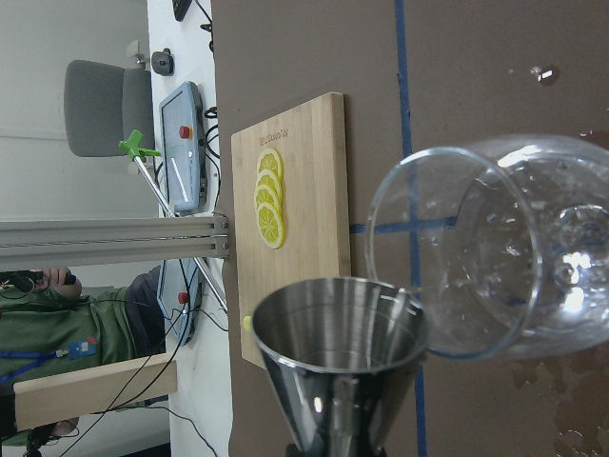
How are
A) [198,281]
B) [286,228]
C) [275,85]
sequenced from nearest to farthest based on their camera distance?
[286,228]
[275,85]
[198,281]

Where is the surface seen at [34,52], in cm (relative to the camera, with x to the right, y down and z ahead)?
(-136.9, -90.3, 222.9)

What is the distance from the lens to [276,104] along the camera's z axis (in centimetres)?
57.1

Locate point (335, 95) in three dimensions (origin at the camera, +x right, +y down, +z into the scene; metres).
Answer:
(0.031, -0.139, 0.456)

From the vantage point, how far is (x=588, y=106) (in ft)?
0.895

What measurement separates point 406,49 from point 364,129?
83mm

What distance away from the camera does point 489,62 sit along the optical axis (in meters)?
0.325

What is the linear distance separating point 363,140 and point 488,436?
28.0 centimetres

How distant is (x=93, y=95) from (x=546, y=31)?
214.2 centimetres

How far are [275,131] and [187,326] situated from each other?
714 mm

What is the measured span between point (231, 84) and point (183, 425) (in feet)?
3.222

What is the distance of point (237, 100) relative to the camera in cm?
65.8

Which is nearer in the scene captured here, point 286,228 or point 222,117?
point 286,228

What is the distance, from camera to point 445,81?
358 mm

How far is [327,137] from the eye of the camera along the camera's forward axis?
46.2 cm

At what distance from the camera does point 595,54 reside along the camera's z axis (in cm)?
26.8

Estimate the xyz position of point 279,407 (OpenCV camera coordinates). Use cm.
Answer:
(-3.5, 23.9, 59.7)

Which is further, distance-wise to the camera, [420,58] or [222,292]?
[222,292]

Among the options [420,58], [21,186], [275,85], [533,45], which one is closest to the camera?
[533,45]

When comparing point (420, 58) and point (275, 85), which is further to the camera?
point (275, 85)

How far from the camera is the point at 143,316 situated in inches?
57.37

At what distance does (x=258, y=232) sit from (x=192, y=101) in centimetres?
54.5

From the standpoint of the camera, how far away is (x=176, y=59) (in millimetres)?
1154
